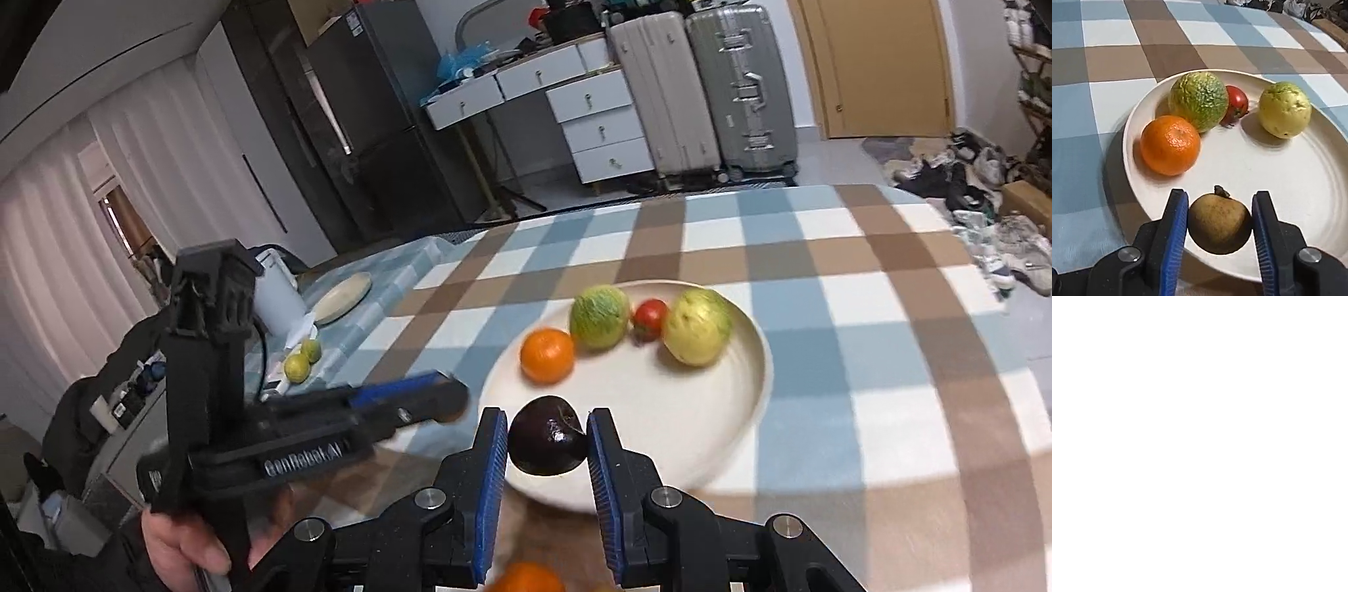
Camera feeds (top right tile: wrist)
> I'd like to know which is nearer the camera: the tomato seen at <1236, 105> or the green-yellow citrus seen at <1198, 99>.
the green-yellow citrus
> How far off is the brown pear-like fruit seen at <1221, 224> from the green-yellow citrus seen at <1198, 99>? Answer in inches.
5 in
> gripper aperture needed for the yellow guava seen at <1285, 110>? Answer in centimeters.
5 cm
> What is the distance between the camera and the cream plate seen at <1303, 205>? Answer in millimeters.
223 mm
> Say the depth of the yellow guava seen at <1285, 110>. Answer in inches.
9 in
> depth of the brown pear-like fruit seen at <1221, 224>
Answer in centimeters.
11 cm
